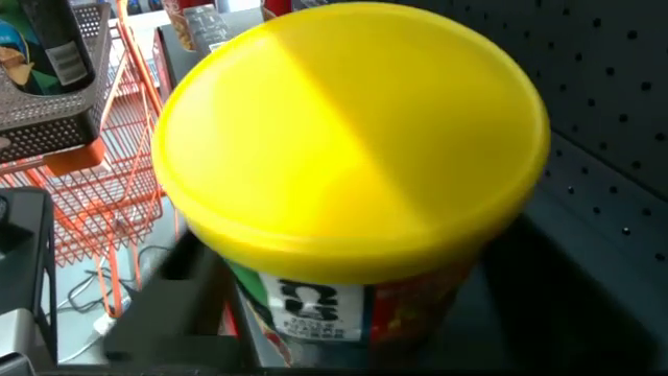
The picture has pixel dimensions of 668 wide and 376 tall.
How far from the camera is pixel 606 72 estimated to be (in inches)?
10.14

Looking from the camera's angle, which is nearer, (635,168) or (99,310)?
(635,168)

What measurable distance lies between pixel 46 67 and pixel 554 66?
1.421 feet

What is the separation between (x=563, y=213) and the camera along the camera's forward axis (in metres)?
0.306

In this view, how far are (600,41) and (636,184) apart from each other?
0.363 feet

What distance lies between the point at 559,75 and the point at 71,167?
2.406 feet

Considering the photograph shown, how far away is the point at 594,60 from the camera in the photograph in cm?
26.2

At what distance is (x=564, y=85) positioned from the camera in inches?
11.46

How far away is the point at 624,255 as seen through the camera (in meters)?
0.270

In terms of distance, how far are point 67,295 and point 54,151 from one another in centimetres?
73.3

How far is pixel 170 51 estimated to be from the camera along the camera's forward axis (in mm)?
580

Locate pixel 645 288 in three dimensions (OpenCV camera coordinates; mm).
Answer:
(234, 77, 254)

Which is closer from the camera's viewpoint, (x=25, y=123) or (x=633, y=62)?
(x=633, y=62)

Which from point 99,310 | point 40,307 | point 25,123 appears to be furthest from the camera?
point 99,310

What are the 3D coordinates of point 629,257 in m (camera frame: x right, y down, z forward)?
(0.235, 0.056, 0.268)

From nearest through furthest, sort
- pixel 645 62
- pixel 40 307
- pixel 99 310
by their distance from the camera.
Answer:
pixel 645 62, pixel 40 307, pixel 99 310

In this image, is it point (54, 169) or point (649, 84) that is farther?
point (54, 169)

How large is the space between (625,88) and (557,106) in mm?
52

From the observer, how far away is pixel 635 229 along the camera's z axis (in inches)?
10.31

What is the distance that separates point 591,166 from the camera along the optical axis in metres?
0.286

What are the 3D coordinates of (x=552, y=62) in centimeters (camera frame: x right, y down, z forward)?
(18.9, -10.6, 29.2)

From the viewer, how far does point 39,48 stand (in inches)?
10.91

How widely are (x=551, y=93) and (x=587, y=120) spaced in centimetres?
3.8
